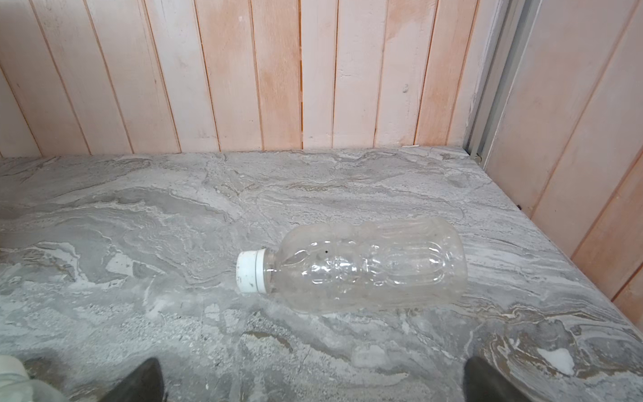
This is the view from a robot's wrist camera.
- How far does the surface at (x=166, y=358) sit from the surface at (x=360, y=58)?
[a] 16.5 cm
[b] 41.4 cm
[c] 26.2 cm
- [b]
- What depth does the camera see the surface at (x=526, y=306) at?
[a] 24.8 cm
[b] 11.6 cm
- [a]
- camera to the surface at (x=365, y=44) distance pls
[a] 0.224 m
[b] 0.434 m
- [b]
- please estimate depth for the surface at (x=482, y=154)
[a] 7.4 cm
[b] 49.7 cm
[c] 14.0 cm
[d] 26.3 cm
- [b]
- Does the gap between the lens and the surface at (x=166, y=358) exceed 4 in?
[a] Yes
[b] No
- [a]
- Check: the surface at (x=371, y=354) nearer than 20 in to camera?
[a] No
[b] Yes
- [b]
